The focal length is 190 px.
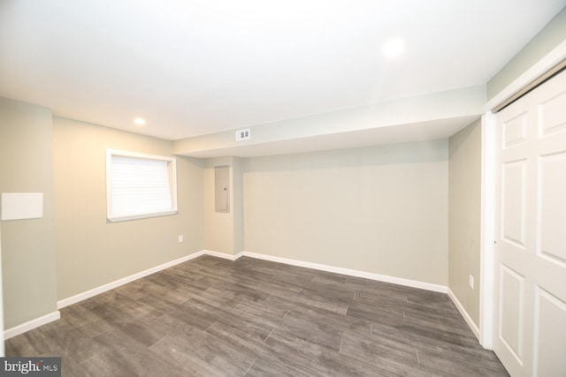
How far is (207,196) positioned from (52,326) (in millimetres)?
2659

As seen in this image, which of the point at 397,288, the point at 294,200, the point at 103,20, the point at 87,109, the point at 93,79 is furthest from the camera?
the point at 294,200

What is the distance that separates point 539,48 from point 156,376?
138 inches

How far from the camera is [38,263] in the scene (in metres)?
2.09

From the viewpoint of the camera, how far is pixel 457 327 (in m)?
1.99

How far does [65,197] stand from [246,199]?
259 cm

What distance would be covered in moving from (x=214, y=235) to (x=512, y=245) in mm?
4257

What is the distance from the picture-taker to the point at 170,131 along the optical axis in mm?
3170

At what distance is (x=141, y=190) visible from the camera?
10.9 feet

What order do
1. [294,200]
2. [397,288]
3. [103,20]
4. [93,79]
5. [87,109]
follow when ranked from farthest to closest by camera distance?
[294,200], [397,288], [87,109], [93,79], [103,20]

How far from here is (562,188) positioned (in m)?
1.12

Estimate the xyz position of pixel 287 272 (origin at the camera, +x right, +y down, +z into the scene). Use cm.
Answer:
(8, 147, 338)

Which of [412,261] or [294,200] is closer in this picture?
[412,261]

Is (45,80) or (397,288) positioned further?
(397,288)

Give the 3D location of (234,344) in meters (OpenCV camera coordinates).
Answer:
(-0.46, 1.48, 1.83)

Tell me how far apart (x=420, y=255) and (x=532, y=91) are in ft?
7.24

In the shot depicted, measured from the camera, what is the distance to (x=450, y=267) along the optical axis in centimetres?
254

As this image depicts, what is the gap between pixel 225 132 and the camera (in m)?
3.12

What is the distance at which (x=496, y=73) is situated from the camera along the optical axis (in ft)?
5.23

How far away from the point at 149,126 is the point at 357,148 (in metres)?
3.23

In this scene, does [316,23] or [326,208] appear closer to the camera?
[316,23]

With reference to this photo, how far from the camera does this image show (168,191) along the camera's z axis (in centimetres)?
371

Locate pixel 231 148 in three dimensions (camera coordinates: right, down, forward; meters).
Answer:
(-0.86, -0.66, 3.21)
